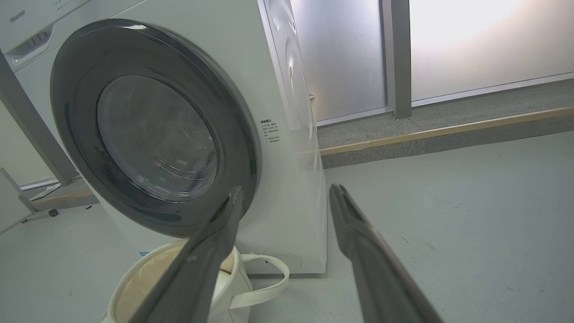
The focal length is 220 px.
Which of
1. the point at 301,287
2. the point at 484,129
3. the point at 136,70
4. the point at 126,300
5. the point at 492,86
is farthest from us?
the point at 492,86

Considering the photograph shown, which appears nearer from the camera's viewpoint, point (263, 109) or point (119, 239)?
point (263, 109)

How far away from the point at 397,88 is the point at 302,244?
1.023m

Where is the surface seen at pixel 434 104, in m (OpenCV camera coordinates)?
(0.868, -0.330, 1.267)

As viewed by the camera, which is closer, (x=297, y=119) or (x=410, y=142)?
(x=297, y=119)

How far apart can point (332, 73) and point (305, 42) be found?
231mm

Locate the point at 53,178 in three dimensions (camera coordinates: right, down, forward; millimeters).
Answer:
(-2127, 157, 1949)

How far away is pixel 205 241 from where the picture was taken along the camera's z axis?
0.076 m

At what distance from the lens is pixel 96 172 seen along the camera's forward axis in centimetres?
54.6

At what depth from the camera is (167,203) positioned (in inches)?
22.50

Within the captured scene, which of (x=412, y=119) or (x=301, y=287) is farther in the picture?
(x=412, y=119)

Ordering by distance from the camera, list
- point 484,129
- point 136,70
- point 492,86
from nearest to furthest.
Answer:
point 136,70, point 484,129, point 492,86

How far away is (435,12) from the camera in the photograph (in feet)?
3.460

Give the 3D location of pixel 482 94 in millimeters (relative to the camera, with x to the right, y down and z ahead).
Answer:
(1100, -370, 1192)

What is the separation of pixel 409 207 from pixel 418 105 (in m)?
0.748

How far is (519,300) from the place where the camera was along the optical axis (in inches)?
18.30

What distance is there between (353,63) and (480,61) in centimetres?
67.5

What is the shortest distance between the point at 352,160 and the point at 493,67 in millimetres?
918

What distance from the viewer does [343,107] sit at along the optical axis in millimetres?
1374

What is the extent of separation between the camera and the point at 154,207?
0.572 metres

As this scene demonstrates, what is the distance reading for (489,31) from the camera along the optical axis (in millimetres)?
1061

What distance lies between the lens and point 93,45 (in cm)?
39.1

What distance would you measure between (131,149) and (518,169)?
1339mm
